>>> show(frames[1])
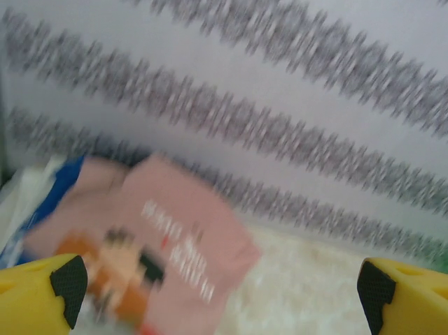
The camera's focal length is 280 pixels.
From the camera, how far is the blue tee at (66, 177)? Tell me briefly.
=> 375 millimetres, roughly.
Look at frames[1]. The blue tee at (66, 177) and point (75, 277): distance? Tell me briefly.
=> It comes to 330 millimetres.
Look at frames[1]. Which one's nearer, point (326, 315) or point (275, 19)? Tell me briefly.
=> Point (275, 19), by the look of it.
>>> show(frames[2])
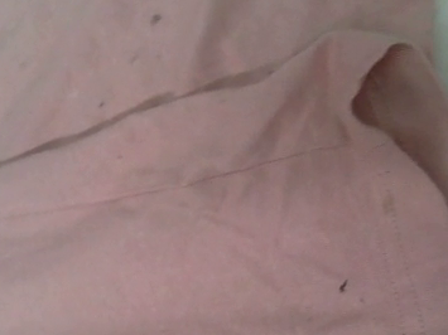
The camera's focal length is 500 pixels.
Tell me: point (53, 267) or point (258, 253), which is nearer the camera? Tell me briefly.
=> Point (258, 253) is closest.
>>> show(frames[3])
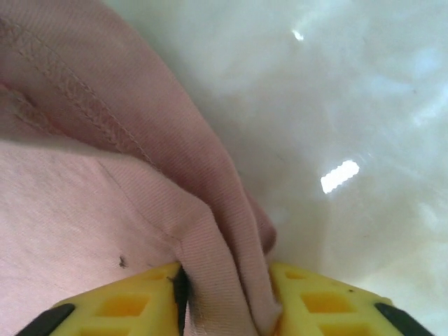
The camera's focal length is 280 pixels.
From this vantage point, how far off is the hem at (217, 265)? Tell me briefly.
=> That's 74 millimetres.
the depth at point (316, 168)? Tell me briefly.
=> Around 80 millimetres.
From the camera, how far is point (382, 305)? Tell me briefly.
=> The depth is 62 millimetres.
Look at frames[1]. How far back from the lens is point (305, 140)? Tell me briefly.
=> It's 432 millimetres away.
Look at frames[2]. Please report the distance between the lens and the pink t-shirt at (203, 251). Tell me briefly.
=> 199 millimetres or so.
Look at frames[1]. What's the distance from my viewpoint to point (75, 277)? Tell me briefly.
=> 89 millimetres.
